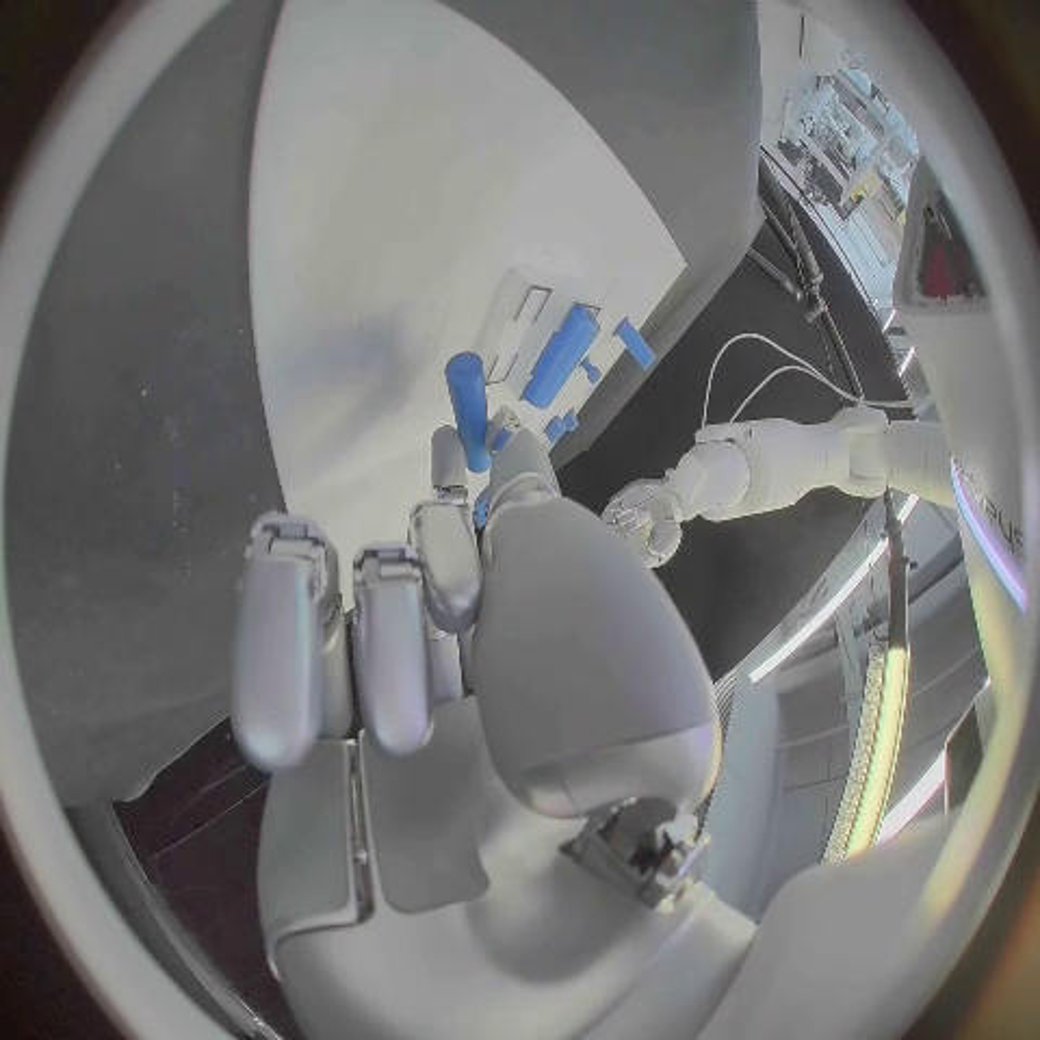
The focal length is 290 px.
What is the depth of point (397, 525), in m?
0.246
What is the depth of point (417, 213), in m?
0.074
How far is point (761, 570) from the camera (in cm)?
82.1
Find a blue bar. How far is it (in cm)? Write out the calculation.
Location: (573, 341)
Edge pixels: (529, 402), (590, 313)
Apparent span = sqrt((590 - 529)**2 + (402 - 313)**2) = 108 px
True span ~ 6.2 cm
Distance from the camera = focal length * true span / apparent span = 290 * 6.2 / 108 = 16.6 cm
